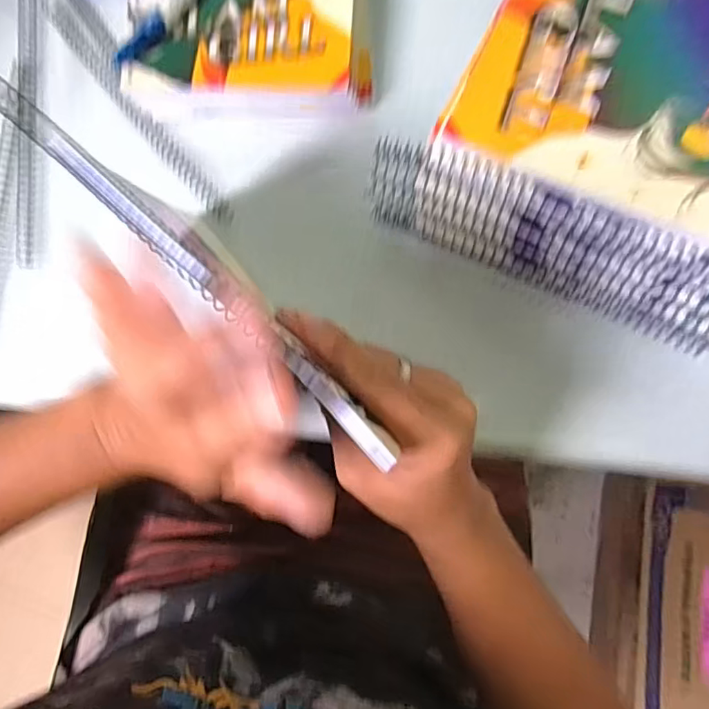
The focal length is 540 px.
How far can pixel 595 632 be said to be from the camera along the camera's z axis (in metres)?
1.084

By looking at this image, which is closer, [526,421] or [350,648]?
[526,421]

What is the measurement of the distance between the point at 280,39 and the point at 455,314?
20.7 cm

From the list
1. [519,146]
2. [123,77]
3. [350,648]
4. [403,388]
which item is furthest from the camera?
[350,648]

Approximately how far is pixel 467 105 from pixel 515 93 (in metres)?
0.025

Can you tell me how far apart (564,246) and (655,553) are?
793 millimetres

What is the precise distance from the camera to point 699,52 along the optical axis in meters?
0.323

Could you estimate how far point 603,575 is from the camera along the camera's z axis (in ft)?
3.531

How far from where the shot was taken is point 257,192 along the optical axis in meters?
0.374

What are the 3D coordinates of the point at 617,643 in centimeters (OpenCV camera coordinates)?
(43.3, 50.6, 100.2)

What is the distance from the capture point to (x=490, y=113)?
1.026 ft

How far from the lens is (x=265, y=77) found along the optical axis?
354 mm

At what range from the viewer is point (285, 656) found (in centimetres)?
37.6

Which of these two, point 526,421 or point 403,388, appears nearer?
point 403,388

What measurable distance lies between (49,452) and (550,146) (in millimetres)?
293

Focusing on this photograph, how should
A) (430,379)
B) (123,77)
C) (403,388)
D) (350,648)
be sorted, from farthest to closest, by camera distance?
1. (350,648)
2. (123,77)
3. (430,379)
4. (403,388)

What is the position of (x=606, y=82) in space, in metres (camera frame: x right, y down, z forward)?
(0.121, -0.136, 0.319)

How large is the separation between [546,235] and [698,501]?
711mm

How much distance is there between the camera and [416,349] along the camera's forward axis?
372mm

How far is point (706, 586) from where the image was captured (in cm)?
82.3

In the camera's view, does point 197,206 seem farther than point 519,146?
Yes

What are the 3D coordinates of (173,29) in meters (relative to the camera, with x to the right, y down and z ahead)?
(-0.121, -0.206, 0.348)

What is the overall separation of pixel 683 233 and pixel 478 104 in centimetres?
12.0
